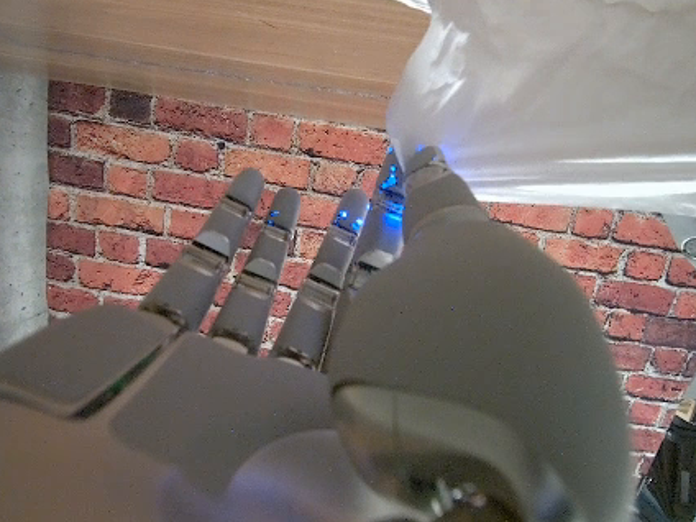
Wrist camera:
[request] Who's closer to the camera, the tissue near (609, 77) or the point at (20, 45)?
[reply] The tissue near (609, 77), I think.
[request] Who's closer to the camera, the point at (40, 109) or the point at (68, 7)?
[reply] The point at (68, 7), I think.
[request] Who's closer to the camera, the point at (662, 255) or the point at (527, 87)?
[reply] The point at (527, 87), I think.
